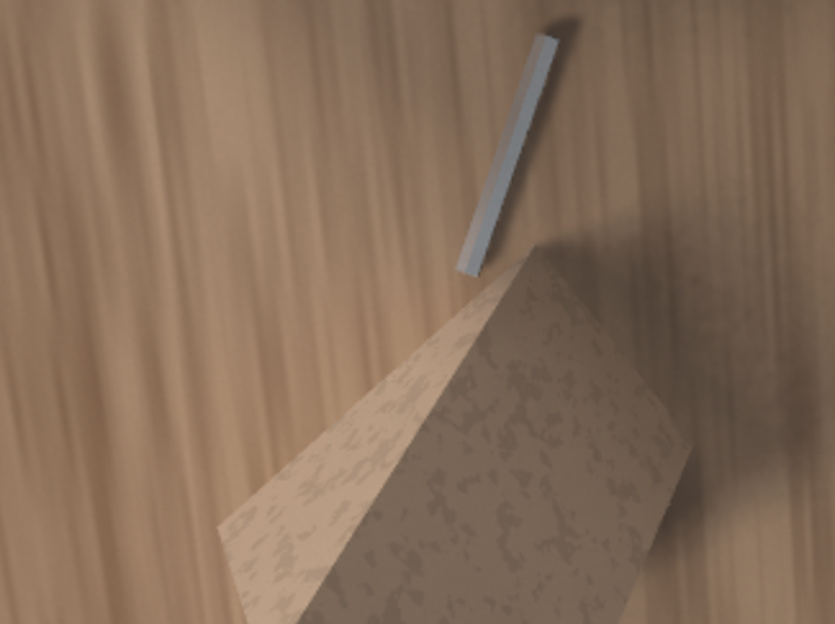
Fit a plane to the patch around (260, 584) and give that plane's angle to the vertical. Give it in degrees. about 0 deg
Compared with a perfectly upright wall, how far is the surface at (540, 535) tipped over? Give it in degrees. about 51 deg
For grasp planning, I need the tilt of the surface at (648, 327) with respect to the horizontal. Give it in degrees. about 0 deg
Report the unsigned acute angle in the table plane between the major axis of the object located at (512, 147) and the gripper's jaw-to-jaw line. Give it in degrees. about 71 deg
